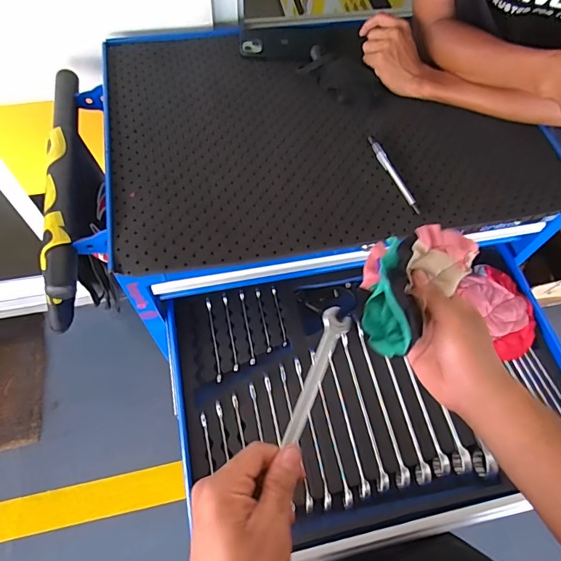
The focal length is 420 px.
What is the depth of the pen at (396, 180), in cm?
60.2
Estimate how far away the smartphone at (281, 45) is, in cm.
72.0
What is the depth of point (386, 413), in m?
0.600
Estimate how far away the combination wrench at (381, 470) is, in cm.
59.7
